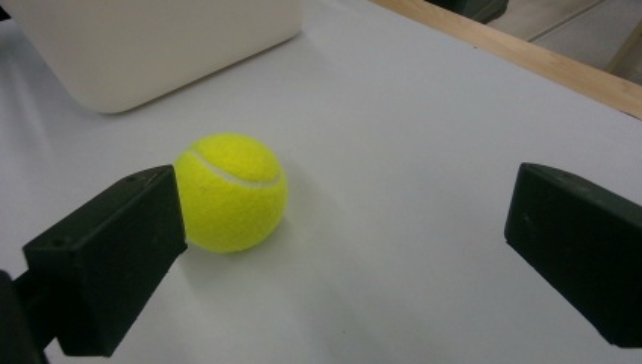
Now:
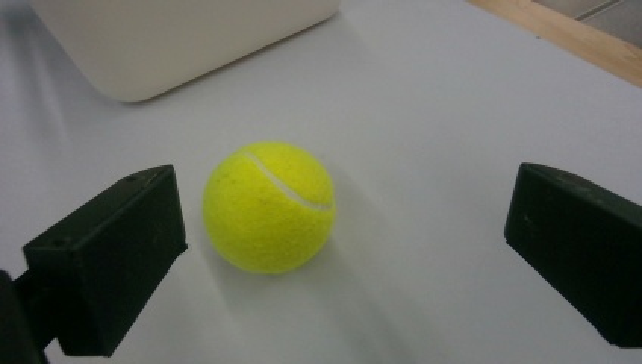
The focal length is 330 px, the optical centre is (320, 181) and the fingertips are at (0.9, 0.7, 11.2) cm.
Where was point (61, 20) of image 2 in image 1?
[48, 35]
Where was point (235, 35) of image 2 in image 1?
[209, 50]
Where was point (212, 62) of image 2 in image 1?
[188, 75]
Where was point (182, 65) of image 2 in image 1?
[159, 78]
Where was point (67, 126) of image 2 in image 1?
[48, 137]
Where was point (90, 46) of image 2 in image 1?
[73, 58]
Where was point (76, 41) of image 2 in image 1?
[61, 55]
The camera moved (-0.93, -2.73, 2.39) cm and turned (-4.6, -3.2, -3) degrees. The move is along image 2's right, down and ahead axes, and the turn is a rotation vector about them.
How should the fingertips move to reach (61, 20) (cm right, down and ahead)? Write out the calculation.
In image 1: (48, 35)
Lens distortion: small
With the camera's turn undone = (48, 35) rotated by (4.6, 3.2, 3) degrees = (76, -4)
Shift in y = -4 - 20 = -24 px
Pixels from centre = -4 - 181 = -185 px
Depth = (focal length * move down - pixels from centre * move ahead) / shift = (330 * (-2.73) - (-185) * 2.39) / (-24) = (-900.9 - (-442.15)) / (-24) = -458.75 / (-24) = 19.1 cm
Right of the camera = (x - centre x) * depth / focal length = (61 - 320) * 19.1 / 330 = -15.0 cm
Down from the camera = (y - centre y) * depth / focal length = (20 - 181) * 19.1 / 330 = -9.3 cm
Offset = (right, down, depth) - fingertips = (-15.0, -9.3, 19.1) - (0.9, 0.7, 11.2) = (-15.9, -10.0, 7.9) cm
Would the fingertips close on that exact spot? no
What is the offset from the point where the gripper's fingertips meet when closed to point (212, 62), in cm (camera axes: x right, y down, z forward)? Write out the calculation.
In image 1: (188, 75)
Lens distortion: small
With the camera's turn undone = (188, 75) rotated by (4.6, 3.2, 3) degrees = (212, 41)
Shift in y = 41 - 62 = -21 px
Pixels from centre = 41 - 181 = -140 px
Depth = (focal length * move down - pixels from centre * move ahead) / shift = (330 * (-2.73) - (-140) * 2.39) / (-21) = (-900.9 - (-334.6)) / (-21) = -566.3 / (-21) = 27.0 cm
Right of the camera = (x - centre x) * depth / focal length = (212 - 320) * 27.0 / 330 = -8.8 cm
Down from the camera = (y - centre y) * depth / focal length = (62 - 181) * 27.0 / 330 = -9.7 cm
Offset = (right, down, depth) - fingertips = (-8.8, -9.7, 27.0) - (0.9, 0.7, 11.2) = (-9.7, -10.4, 15.8) cm
Would the fingertips close on that exact spot? no
